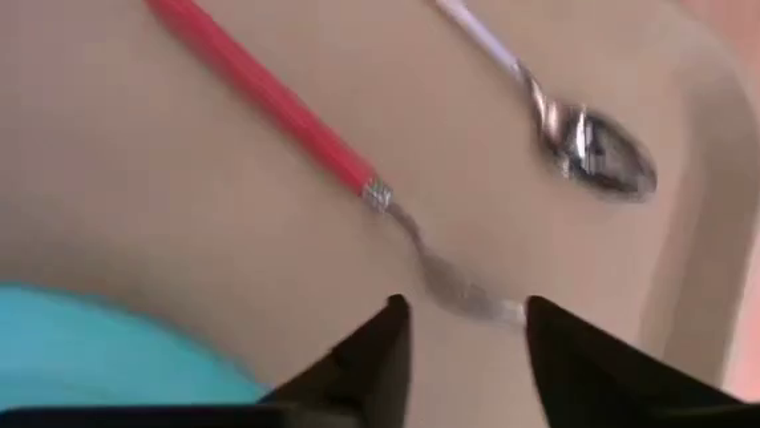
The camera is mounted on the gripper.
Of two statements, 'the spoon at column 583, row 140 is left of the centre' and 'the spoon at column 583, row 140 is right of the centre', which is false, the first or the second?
the first
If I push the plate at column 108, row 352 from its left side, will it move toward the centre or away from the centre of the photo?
toward the centre
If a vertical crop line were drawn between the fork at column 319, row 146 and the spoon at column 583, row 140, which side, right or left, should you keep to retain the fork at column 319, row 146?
left
